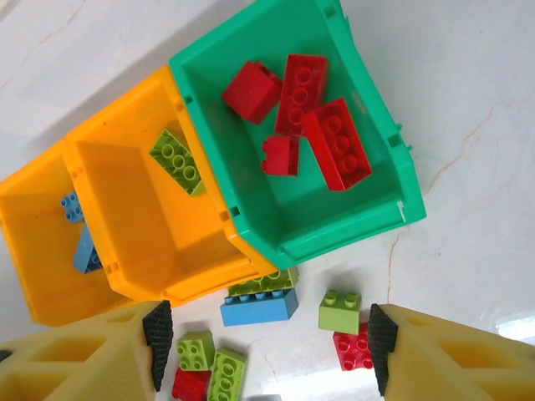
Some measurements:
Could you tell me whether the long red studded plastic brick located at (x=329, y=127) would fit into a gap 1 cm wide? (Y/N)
N
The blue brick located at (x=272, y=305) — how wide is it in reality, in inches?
roughly 0.9 in
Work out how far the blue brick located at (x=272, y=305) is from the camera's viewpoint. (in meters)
roughly 0.278 m
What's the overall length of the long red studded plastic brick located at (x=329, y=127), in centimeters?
roughly 6.3 cm
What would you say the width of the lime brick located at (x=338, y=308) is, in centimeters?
roughly 3.1 cm
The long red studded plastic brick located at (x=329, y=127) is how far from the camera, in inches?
roughly 9.7 in
